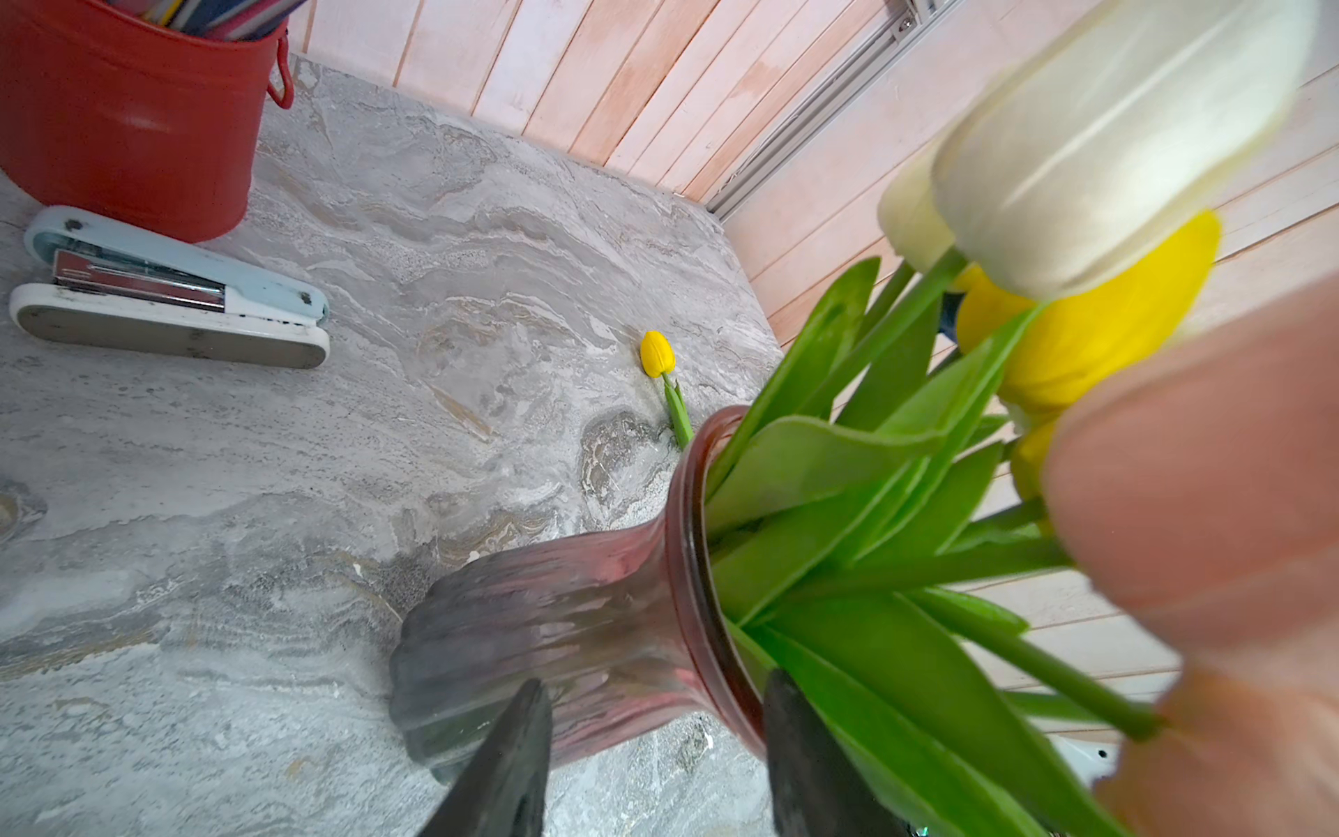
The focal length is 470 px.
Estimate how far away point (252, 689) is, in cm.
20.1
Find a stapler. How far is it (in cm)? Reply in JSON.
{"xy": [137, 291], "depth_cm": 20.4}
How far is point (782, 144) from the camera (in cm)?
72.2
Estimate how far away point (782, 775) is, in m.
0.078
